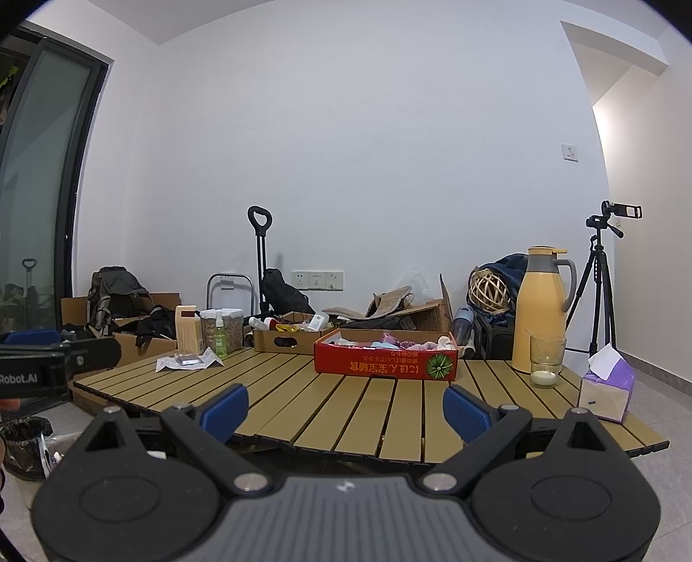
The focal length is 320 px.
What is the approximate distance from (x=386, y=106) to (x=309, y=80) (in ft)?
1.560

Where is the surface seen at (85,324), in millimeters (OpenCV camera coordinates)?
(-1414, 64, 1315)

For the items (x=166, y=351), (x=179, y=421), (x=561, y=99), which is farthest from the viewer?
(x=561, y=99)

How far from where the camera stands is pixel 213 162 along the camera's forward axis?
158.2 cm

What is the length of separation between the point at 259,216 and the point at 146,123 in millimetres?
1355

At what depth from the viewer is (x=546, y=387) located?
0.586 metres

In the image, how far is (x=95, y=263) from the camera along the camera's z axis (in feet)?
5.163

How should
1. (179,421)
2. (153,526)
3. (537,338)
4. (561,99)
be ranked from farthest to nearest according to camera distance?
(561,99) > (537,338) > (179,421) > (153,526)

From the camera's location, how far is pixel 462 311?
104.4 cm

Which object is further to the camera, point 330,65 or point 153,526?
point 330,65

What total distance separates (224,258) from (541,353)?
1530 millimetres

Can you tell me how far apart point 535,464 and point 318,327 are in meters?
0.875

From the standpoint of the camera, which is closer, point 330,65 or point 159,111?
point 330,65

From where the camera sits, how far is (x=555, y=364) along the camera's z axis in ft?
1.875

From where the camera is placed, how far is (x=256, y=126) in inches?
59.38

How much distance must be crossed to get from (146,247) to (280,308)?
1.151 metres

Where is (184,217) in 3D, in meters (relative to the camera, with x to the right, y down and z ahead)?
(-0.951, -0.554, 1.653)

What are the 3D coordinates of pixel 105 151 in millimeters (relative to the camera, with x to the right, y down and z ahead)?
(-1631, -1085, 1501)

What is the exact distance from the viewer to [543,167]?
4.023 feet

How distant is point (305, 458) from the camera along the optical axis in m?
0.406

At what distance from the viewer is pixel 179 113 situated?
1.602m

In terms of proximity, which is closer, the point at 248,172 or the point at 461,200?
the point at 461,200

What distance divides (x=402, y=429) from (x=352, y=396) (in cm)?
16.2
